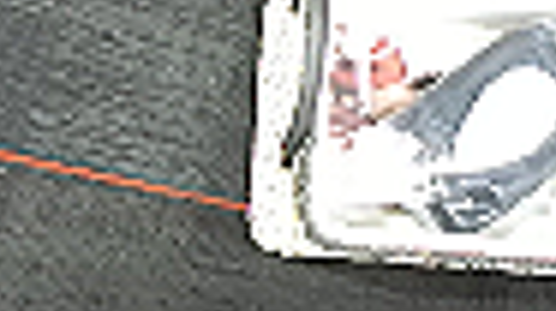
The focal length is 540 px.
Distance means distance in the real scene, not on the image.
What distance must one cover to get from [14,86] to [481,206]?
0.443 metres

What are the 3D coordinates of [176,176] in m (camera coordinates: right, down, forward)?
(-0.098, 0.021, 0.527)

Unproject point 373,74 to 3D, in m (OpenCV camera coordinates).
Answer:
(0.093, -0.078, 0.525)

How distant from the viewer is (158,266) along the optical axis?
19.96 inches

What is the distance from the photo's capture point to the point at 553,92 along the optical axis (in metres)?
0.564

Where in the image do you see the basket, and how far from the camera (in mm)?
(487, 98), 543 mm

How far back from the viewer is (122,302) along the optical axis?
494mm

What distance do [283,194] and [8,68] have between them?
283mm

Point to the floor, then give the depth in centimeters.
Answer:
(32, 266), 48.2 centimeters

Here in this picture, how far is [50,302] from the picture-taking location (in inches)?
18.89

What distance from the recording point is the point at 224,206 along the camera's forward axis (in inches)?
20.94

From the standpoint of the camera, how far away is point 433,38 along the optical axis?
0.562 meters

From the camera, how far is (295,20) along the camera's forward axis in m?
0.461

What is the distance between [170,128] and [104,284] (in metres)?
0.160

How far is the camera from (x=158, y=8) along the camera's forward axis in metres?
0.554

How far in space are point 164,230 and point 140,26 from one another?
20.2 centimetres
